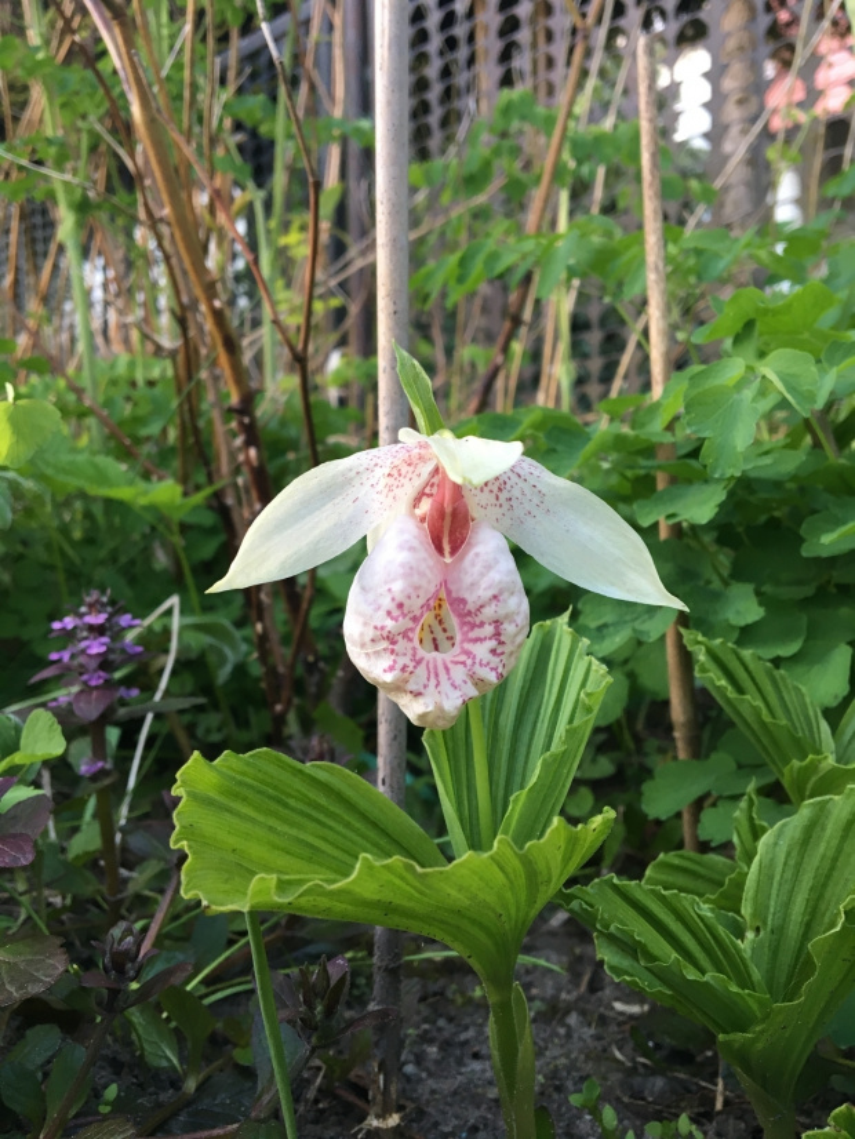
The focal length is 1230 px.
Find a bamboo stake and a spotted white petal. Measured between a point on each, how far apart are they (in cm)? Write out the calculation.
Bamboo stake: pixel (658, 382), depth ≈ 43.3 cm
Spotted white petal: pixel (327, 512), depth ≈ 28.8 cm
Offset across the image ≈ 11.7 cm
Depth offset = 43.3 − 28.8 = 14.5 cm
Distance = √(offset across the image² + depth offset²) = √(11.7² + 14.5²) = 18.6 cm
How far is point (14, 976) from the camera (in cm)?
30.5
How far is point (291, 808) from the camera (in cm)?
29.3
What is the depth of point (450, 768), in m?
0.31
